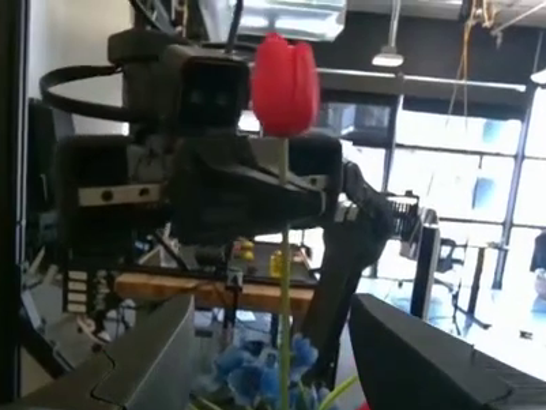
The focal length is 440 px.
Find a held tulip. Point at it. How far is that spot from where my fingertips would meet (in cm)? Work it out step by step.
Where the fingertips would meet: at (284, 315), depth ≈ 10.9 cm
Held tulip: at (283, 82), depth ≈ 19.9 cm
Forward = object depth - fingertip depth = 19.9 - 10.9 = 9.0 cm
Right of the fingertips ≈ 0.8 cm
Down from the fingertips ≈ -9.0 cm
Distance = √(forward² + right² + down²) = √(9.0² + 0.8² + (-9.0)²) = 12.8 cm
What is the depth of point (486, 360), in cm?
7.0
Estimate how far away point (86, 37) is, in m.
4.466
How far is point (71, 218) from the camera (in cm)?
22.7
